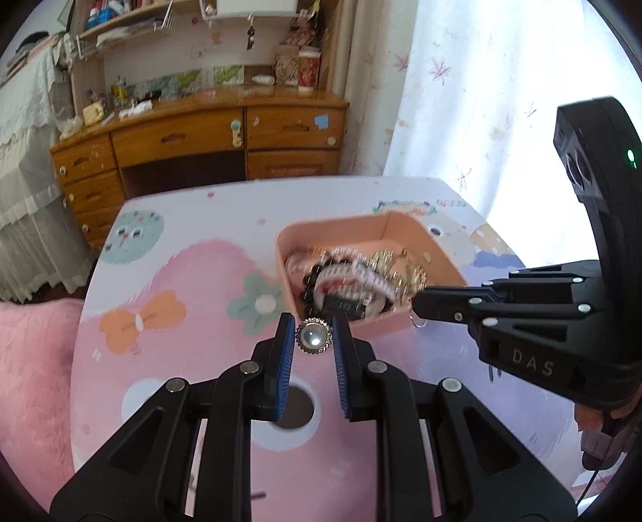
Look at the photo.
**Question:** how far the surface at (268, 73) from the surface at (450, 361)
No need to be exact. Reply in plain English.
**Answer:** approx 136 centimetres

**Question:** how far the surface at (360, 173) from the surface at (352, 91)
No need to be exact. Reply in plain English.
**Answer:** approx 31 centimetres

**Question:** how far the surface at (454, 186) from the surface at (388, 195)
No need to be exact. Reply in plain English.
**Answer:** approx 21 centimetres

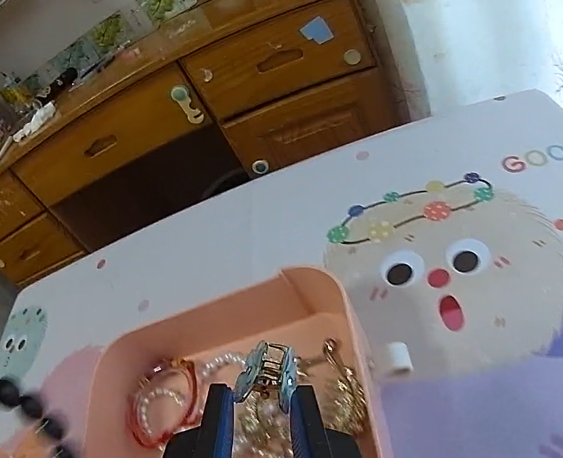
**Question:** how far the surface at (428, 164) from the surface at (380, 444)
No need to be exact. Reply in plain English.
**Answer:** approx 25 centimetres

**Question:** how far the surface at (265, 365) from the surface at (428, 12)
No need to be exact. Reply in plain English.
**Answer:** approx 41 centimetres

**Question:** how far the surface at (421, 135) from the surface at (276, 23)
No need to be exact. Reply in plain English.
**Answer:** approx 46 centimetres

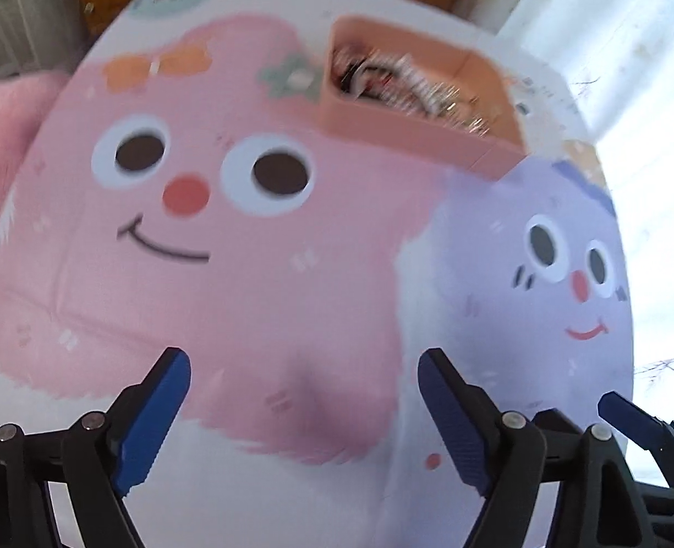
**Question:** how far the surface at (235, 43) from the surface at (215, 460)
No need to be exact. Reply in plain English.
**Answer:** approx 36 centimetres

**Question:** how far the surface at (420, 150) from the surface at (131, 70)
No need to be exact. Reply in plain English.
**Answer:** approx 28 centimetres

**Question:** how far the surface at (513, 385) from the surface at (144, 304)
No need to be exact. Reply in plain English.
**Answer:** approx 28 centimetres

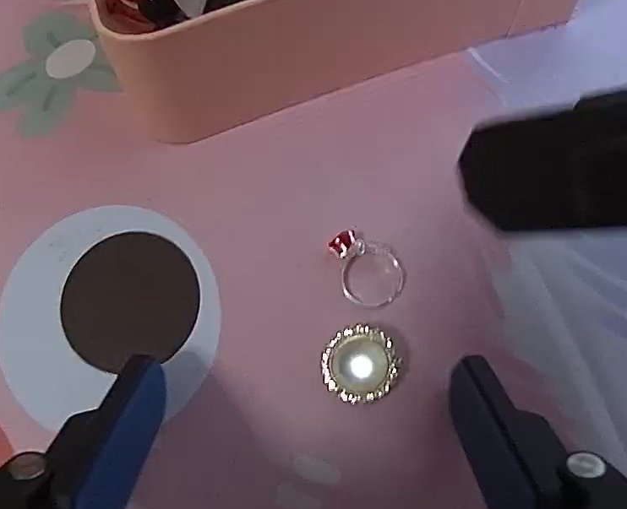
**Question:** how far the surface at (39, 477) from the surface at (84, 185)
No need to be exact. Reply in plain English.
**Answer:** approx 11 centimetres

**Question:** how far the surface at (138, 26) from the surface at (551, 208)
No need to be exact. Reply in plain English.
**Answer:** approx 15 centimetres

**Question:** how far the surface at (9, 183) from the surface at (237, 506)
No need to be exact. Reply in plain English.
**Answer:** approx 13 centimetres

